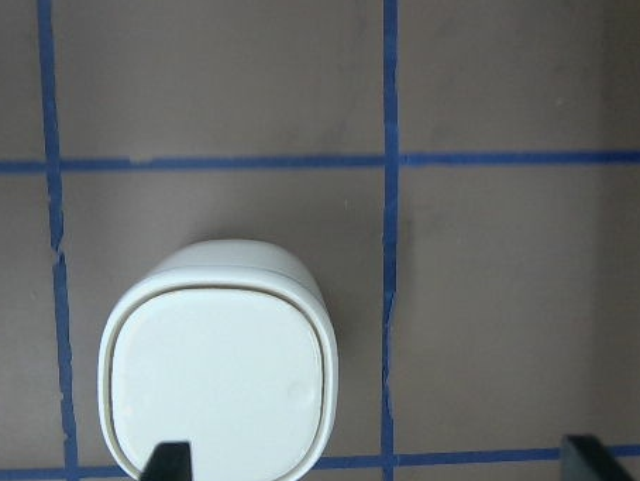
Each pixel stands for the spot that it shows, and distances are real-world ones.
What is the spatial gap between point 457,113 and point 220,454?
282mm

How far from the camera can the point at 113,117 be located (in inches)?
18.07

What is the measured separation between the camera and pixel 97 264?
0.48m

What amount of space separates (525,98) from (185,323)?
292 mm

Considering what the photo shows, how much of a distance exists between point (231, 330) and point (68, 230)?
190 millimetres

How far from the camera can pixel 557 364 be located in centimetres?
51.0

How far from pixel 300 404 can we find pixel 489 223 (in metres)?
0.21

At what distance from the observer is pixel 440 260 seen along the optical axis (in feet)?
1.61

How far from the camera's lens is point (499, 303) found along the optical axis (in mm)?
499

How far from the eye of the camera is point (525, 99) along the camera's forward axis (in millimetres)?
470

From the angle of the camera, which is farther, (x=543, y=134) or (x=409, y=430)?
(x=409, y=430)

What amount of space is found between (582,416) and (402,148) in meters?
0.26

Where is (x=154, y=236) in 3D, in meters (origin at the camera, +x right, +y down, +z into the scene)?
(-0.121, -0.003, 0.477)

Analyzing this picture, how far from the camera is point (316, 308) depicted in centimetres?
35.9

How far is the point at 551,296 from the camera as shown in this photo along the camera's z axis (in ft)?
1.64

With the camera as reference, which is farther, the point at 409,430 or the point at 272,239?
the point at 409,430

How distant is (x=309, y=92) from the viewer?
462 millimetres

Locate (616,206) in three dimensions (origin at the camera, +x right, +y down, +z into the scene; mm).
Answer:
(224, -26, 489)

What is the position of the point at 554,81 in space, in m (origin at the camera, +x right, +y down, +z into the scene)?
(0.171, -0.116, 0.468)

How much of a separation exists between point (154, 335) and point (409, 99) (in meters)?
0.24
